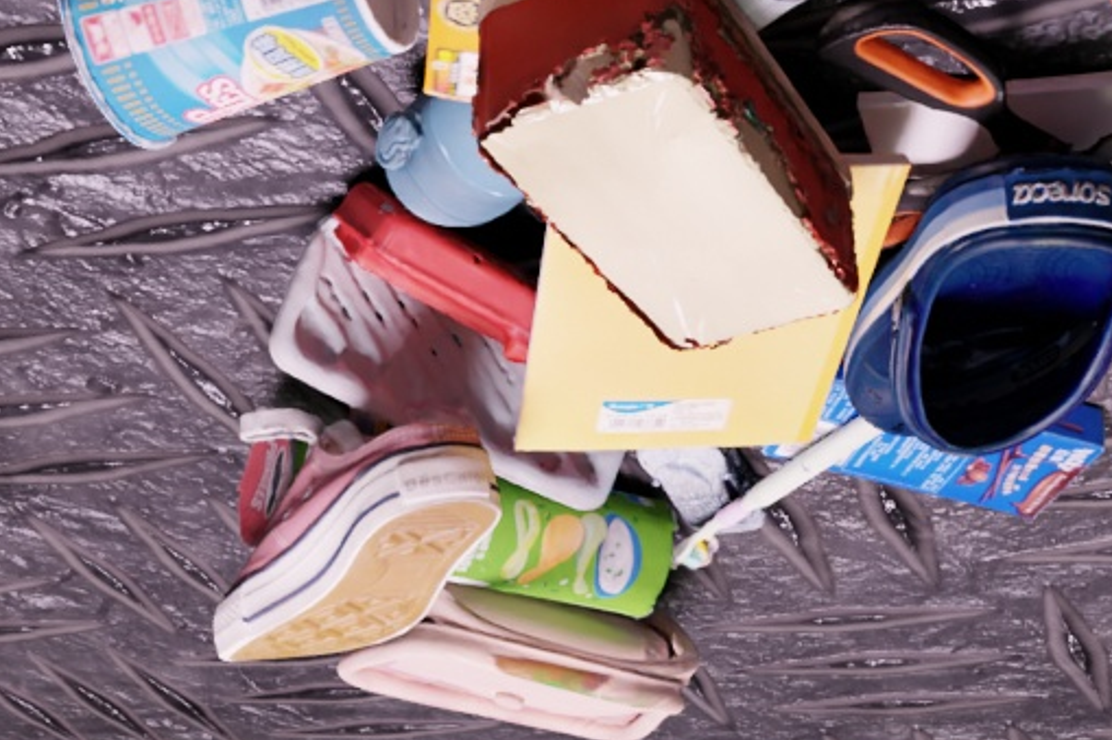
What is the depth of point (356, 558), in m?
0.912
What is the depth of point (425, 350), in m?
0.902
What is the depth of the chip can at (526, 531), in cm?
108.7
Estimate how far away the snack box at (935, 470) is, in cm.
103.4
